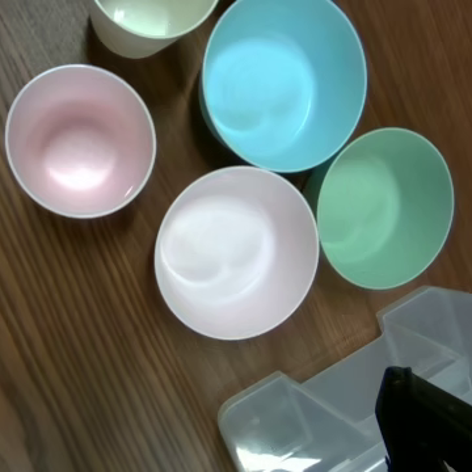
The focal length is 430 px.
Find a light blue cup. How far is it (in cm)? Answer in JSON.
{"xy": [285, 76], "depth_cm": 32.4}
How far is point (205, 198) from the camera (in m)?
0.31
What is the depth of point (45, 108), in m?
0.26
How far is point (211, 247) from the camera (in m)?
0.33
